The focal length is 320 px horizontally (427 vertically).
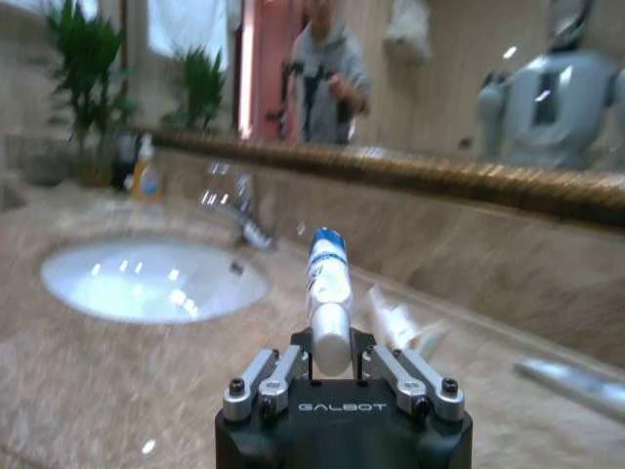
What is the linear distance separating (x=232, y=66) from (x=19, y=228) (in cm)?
146.7

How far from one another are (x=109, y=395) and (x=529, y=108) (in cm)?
132.6

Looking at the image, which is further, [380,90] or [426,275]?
[380,90]

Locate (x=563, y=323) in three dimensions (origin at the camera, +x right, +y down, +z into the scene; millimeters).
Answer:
(333, 81, 421)

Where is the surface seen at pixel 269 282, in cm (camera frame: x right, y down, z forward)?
(-7.7, 5.1, 54.2)

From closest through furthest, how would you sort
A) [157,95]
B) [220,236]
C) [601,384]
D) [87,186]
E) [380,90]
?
[601,384], [220,236], [87,186], [157,95], [380,90]

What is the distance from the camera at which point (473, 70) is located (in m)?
2.67

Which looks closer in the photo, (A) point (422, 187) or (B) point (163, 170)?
(A) point (422, 187)

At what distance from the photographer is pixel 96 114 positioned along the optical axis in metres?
1.06

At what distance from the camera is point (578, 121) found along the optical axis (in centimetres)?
102.4

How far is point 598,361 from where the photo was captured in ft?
1.31

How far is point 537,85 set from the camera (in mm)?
1088

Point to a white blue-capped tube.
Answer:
[327,294]

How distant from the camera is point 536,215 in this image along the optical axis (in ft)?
1.43

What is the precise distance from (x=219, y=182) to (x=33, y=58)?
0.87 meters

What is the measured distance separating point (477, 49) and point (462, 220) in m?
2.70

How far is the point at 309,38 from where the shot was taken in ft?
5.53

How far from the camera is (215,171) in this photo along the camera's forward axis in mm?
933
